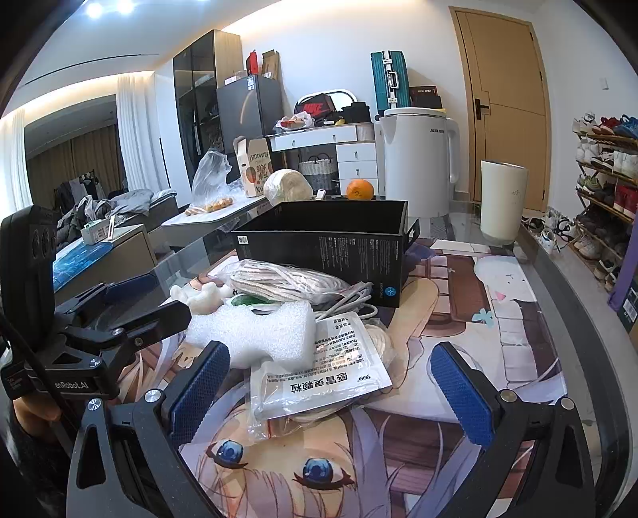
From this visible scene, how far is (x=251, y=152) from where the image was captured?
115.8 centimetres

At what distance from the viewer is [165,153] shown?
248.9cm

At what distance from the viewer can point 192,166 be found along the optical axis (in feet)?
8.14

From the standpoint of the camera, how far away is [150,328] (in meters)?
0.10

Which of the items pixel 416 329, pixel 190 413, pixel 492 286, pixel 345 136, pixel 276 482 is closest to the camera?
pixel 190 413

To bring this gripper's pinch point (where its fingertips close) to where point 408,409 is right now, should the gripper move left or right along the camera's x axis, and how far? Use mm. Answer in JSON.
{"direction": "right", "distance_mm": 49}

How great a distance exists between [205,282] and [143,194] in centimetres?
205.7

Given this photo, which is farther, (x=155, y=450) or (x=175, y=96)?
(x=175, y=96)

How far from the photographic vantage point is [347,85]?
73.80 inches

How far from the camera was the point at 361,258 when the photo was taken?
0.697ft

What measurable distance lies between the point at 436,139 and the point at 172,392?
50.4 centimetres

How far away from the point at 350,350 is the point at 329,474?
0.08 metres

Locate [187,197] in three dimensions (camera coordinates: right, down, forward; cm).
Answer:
(-193.5, -106.1, 276.8)

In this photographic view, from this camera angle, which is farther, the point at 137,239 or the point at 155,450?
the point at 137,239

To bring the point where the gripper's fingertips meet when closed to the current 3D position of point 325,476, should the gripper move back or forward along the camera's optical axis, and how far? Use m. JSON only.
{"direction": "back", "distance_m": 0.025}

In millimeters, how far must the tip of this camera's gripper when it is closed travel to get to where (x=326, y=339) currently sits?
32

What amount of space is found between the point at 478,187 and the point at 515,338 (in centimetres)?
246.8

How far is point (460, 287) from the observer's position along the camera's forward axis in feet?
0.80

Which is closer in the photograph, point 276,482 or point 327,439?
point 276,482

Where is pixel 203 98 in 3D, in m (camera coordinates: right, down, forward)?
(-1.498, -2.090, 2.019)

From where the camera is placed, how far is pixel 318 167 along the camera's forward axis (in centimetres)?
209.5

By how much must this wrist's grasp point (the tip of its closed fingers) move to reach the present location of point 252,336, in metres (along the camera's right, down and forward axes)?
(-0.048, 0.000, 0.010)

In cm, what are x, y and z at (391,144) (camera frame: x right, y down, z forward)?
(12.1, -26.1, 42.6)

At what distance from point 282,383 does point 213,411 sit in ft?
0.21

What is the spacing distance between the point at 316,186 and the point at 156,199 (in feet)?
4.76

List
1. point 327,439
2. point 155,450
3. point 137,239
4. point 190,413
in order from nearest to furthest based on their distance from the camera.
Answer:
1. point 155,450
2. point 190,413
3. point 327,439
4. point 137,239

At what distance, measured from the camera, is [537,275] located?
0.24m
